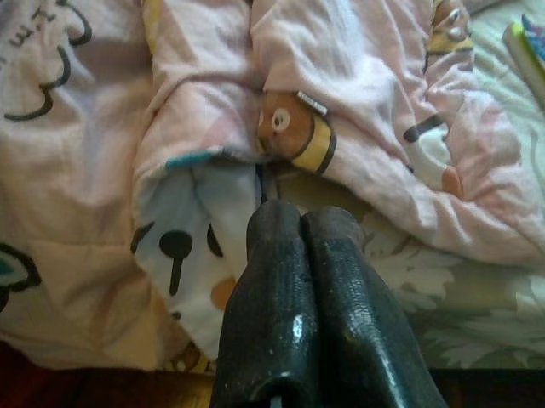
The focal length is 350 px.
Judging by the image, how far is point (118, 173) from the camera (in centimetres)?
22.1

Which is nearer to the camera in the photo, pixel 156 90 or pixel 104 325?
pixel 156 90

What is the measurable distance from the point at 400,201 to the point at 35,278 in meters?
0.288

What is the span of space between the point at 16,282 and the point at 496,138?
0.387m

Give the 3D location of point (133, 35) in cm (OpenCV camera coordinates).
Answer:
(-10.2, -12.3, 25.1)

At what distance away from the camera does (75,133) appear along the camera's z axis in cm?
22.3

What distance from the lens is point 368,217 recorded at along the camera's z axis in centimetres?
24.4

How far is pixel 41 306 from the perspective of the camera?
0.953 ft

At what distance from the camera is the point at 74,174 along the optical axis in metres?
0.217

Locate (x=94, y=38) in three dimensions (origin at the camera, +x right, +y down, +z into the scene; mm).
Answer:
(-123, -114, 237)

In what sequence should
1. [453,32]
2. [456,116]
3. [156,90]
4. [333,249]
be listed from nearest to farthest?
[333,249], [156,90], [456,116], [453,32]

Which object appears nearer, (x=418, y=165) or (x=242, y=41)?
(x=242, y=41)

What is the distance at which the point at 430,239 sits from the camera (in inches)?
8.82

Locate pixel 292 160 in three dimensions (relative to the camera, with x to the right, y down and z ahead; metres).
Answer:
(0.012, -0.024, 0.199)

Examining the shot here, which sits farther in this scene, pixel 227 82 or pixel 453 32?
pixel 453 32

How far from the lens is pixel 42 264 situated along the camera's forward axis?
236 millimetres

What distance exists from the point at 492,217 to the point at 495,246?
19mm

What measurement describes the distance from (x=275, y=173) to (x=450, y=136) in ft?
0.435

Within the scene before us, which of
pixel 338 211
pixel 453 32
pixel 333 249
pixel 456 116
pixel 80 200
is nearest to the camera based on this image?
pixel 333 249

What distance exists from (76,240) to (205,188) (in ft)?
0.327

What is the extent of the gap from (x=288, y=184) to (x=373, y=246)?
0.244 ft

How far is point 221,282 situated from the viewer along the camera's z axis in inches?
8.34

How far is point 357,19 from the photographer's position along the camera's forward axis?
0.881 feet
